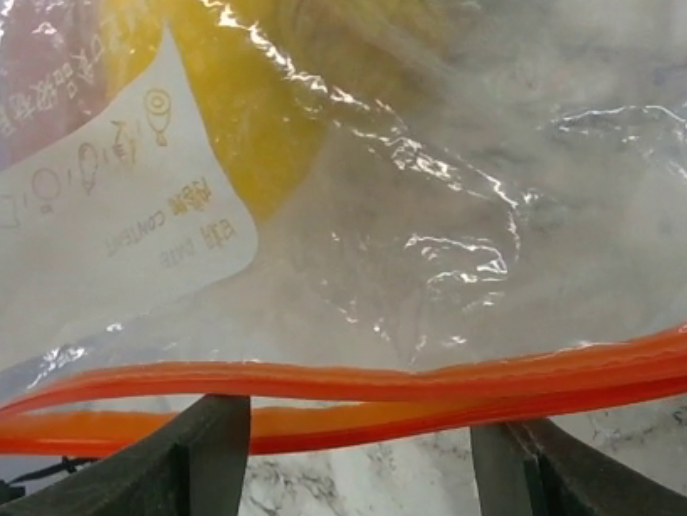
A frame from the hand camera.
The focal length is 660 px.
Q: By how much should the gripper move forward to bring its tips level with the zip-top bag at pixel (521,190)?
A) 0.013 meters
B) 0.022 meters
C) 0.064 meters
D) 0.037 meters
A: C) 0.064 meters
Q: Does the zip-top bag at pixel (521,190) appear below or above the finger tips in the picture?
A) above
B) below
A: A) above
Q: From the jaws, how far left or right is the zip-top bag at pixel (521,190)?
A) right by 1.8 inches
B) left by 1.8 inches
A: A) right by 1.8 inches
